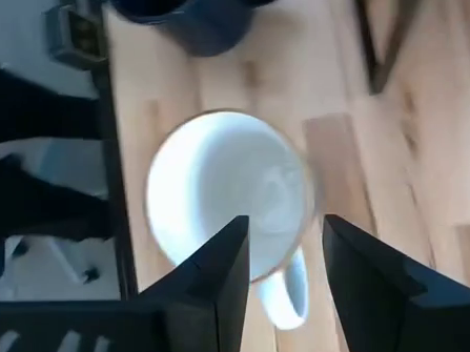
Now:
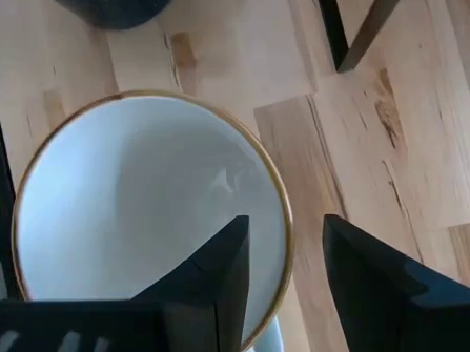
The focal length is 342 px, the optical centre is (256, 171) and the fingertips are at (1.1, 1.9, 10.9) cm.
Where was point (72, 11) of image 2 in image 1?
[175, 44]
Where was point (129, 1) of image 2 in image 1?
[213, 35]
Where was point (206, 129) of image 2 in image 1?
[263, 138]
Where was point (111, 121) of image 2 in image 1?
[201, 131]
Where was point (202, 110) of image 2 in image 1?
[261, 123]
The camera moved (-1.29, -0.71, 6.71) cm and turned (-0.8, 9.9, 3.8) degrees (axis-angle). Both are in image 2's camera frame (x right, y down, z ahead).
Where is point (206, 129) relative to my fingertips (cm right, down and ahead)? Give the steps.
Match in image 1: (263, 138)
Lens distortion: small
Without the rotation = (263, 138) rotated by (0.8, -9.9, -3.8) degrees = (201, 134)
Disparity in x = 201 - 206 = -5 px, too small to triangulate
Depth ~ 12.7 cm
Right of the camera = (x - centre x) * depth / focal length = (206 - 256) * 12.7 / 342 = -1.9 cm
Down from the camera = (y - centre y) * depth / focal length = (129 - 171) * 12.7 / 342 = -1.6 cm
From the fingertips = (right, down, depth) - fingertips = (-1.9, -1.6, 12.7) - (1.1, 1.9, 10.9) = (-3.0, -3.5, 1.8) cm
Between the fingers? no
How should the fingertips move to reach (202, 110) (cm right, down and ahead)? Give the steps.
Match in image 1: (261, 123)
Lens distortion: small
Without the rotation = (261, 123) rotated by (0.8, -9.9, -3.8) degrees = (198, 119)
Disparity in y = 119 - 110 = 9 px, too small to triangulate
Depth ~ 11.4 cm
Right of the camera = (x - centre x) * depth / focal length = (202 - 256) * 11.4 / 342 = -1.8 cm
Down from the camera = (y - centre y) * depth / focal length = (110 - 171) * 11.4 / 342 = -2.0 cm
From the fingertips = (right, down, depth) - fingertips = (-1.8, -2.0, 11.4) - (1.1, 1.9, 10.9) = (-2.9, -3.9, 0.5) cm
Between the fingers? no
